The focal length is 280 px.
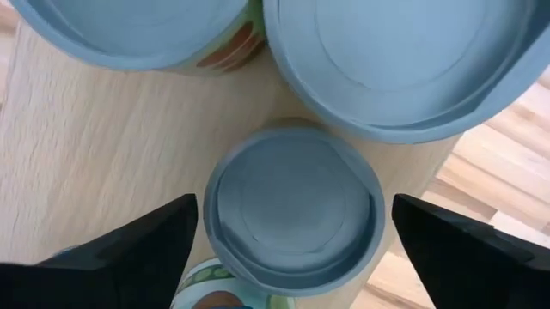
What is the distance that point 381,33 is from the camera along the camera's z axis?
67 millimetres

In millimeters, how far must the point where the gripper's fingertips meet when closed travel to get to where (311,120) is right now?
38

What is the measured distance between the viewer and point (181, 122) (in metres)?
0.129

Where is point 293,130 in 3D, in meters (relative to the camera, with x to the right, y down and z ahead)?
(0.007, -0.009, 0.096)

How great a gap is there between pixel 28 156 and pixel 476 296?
0.620 feet

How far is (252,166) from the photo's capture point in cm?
10.0

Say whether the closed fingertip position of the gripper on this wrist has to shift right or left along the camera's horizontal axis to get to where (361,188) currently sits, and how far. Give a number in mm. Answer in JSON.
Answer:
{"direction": "right", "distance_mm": 21}

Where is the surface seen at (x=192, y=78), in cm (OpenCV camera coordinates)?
(-3.5, -3.4, 12.4)

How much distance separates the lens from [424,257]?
0.290ft

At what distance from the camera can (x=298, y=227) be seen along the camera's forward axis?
0.103 metres

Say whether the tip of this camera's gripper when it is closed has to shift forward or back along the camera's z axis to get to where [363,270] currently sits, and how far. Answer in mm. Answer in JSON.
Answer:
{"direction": "forward", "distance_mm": 31}

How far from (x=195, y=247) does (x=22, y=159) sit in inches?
3.81

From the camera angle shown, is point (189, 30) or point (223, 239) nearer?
point (189, 30)

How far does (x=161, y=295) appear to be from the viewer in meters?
0.079

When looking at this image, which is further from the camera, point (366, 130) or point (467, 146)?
point (467, 146)

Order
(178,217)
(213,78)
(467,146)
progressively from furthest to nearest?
(467,146) > (213,78) > (178,217)

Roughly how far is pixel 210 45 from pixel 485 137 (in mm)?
293

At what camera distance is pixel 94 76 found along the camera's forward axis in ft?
0.414

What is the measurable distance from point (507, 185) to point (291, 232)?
28.2cm

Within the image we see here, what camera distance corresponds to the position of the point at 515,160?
0.267 metres

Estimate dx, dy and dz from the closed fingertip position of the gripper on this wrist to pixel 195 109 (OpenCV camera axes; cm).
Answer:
(-4.6, -4.0, 1.8)

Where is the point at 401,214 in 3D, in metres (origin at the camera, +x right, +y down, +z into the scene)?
(0.047, 0.021, 0.102)

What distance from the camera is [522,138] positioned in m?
0.262

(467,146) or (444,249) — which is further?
(467,146)

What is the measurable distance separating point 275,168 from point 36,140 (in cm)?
12.3

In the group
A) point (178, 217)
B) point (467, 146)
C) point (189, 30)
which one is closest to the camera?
point (189, 30)

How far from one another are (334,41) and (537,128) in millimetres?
302
